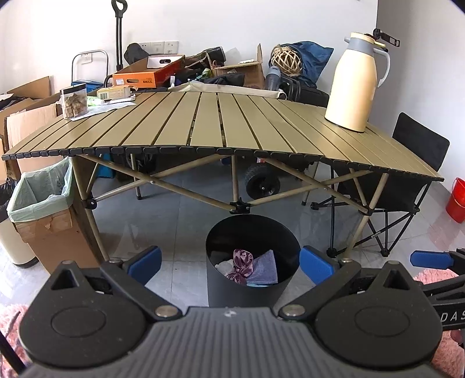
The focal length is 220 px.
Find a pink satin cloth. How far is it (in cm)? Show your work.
Position in the image: (243, 259)
Opposite edges: (233, 264), (253, 270)
Apparent size = sqrt((253 - 233)^2 + (270 - 264)^2) = 21 px
True size ≈ 5.7 cm
Depth = focal length * true size / apparent size = 220 * 5.7 / 21 = 59.7 cm
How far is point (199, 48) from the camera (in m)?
1.114
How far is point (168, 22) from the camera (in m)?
0.976
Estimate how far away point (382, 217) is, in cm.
103.6
